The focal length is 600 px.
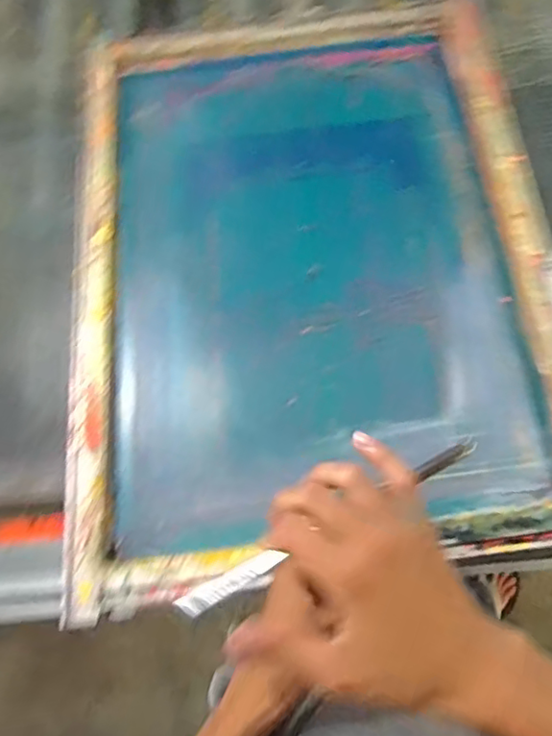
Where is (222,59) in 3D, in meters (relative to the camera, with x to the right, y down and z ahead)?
(-0.081, -0.478, 0.915)

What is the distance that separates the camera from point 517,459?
0.647 metres

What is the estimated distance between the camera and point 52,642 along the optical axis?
1.487 m

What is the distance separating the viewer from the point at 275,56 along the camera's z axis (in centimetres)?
91.4

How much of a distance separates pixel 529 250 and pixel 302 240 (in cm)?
28.9

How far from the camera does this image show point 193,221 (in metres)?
0.802

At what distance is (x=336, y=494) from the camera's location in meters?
0.353

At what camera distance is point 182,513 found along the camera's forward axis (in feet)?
2.278

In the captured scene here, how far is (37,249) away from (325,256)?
39.7 centimetres

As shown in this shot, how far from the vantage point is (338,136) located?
0.847 m

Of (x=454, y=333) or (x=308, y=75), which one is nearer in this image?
(x=454, y=333)

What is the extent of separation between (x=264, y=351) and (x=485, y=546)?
33.8 centimetres

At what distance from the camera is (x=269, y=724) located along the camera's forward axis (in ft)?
1.330

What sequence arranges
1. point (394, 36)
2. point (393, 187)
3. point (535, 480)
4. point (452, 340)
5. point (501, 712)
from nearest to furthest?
point (501, 712), point (535, 480), point (452, 340), point (393, 187), point (394, 36)

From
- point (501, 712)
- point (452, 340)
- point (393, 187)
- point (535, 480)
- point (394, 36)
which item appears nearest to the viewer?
point (501, 712)

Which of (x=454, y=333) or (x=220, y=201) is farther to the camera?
(x=220, y=201)

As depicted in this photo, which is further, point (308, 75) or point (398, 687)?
point (308, 75)

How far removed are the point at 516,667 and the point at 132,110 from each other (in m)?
0.847

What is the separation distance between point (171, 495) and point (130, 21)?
2.683ft

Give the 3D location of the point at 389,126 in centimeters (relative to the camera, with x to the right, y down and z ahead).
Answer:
(16.5, -35.1, 83.7)

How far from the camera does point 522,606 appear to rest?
137.5 centimetres

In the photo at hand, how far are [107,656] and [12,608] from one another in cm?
87.0

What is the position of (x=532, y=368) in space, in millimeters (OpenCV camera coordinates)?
(302, 0, 677)
